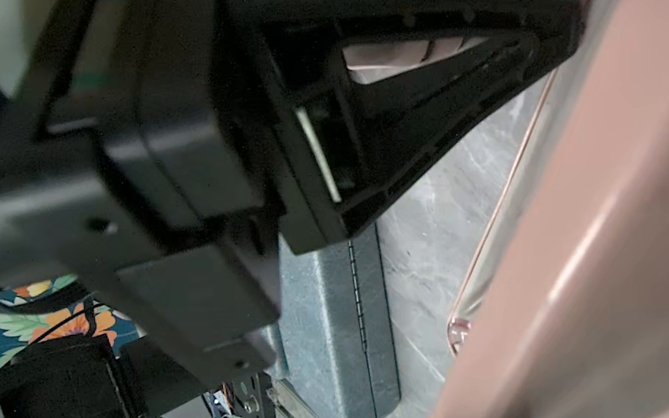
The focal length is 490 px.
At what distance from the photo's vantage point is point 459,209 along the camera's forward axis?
0.186 m

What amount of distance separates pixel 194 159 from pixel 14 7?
0.038 m

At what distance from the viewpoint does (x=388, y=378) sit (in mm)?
252

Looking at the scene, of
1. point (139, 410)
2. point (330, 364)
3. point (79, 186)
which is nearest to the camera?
point (79, 186)

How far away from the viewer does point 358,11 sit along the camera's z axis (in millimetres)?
95

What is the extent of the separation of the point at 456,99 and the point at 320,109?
31mm

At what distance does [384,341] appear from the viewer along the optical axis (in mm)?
247

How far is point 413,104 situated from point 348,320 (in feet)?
0.472

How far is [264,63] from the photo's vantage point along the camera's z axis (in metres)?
0.096

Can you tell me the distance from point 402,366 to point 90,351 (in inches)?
11.24

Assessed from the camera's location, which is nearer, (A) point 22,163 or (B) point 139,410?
(A) point 22,163

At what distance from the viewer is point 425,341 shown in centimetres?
22.7

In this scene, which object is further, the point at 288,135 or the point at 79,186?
the point at 288,135

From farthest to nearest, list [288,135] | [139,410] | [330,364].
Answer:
[139,410], [330,364], [288,135]

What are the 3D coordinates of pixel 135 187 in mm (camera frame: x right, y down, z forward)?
(-28, -3, 83)

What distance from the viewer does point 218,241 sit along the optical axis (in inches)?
3.33

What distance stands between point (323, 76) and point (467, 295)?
121 millimetres

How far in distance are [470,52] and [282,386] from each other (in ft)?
1.070

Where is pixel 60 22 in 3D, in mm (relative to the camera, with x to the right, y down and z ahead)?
(-44, -29, 96)

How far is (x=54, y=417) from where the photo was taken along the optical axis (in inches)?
16.42

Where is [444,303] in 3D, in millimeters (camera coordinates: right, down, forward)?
(49, 38, 208)

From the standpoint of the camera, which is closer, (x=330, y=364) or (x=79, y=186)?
(x=79, y=186)

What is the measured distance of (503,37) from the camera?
107mm
